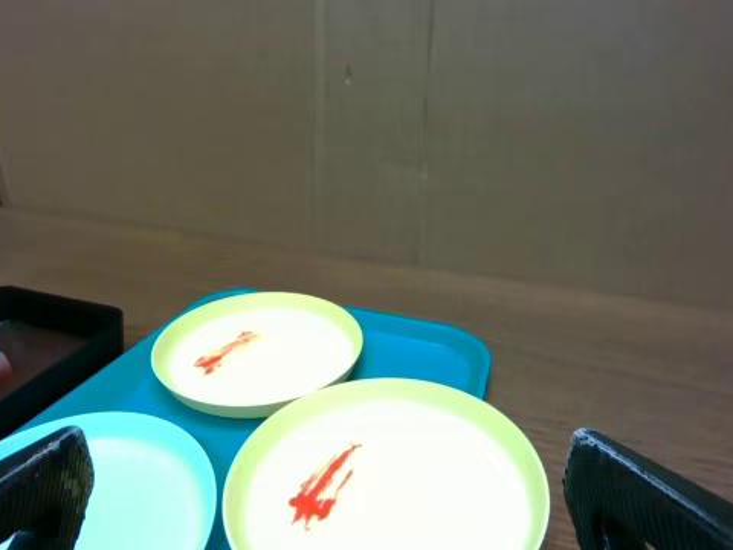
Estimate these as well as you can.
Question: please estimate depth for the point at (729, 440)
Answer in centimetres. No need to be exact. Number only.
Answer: 37

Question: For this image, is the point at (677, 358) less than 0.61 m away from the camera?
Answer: yep

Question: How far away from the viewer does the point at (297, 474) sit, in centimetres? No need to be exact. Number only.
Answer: 32

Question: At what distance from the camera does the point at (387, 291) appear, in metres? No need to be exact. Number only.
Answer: 0.59

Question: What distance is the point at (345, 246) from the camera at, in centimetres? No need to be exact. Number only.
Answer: 68

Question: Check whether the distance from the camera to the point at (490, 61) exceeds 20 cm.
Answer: yep

